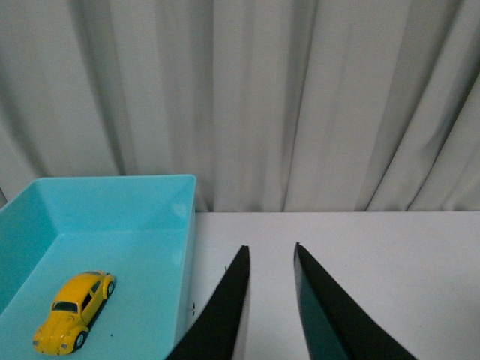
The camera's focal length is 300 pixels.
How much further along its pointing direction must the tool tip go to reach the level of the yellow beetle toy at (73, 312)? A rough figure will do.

5 in.

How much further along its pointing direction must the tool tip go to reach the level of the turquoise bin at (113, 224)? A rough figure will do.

12 in.

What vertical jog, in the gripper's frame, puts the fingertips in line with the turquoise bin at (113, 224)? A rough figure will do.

9 in down.

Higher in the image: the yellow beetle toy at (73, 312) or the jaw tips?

The jaw tips.

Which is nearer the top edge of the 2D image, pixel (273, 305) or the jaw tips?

The jaw tips.

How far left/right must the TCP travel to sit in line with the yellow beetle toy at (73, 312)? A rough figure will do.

8 in to the left.

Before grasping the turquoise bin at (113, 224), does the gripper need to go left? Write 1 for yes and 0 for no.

1

